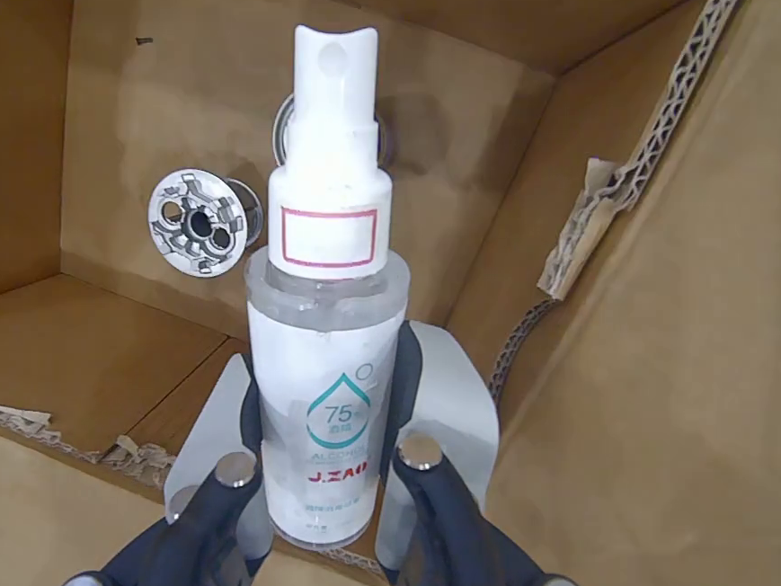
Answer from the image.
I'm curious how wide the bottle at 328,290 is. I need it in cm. approximately 4 cm
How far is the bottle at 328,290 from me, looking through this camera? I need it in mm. approximately 92 mm
